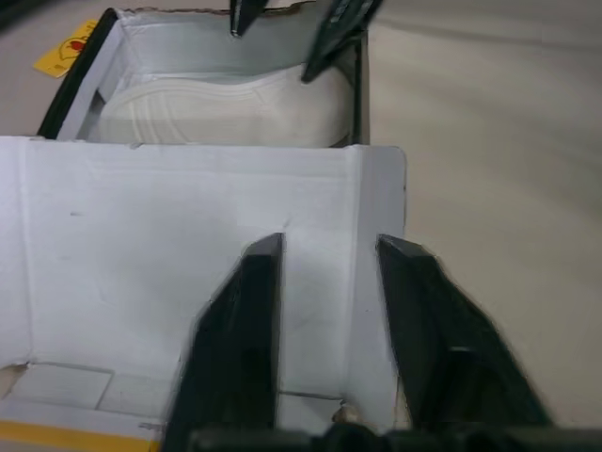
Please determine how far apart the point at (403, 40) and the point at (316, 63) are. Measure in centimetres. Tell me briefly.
Around 14.9 cm.
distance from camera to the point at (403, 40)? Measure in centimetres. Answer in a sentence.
The depth is 28.9 cm.
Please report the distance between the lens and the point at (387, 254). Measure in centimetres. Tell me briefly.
Maybe 9.5 cm.
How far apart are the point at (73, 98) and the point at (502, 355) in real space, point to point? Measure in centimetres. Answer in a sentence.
I'd say 23.2 cm.
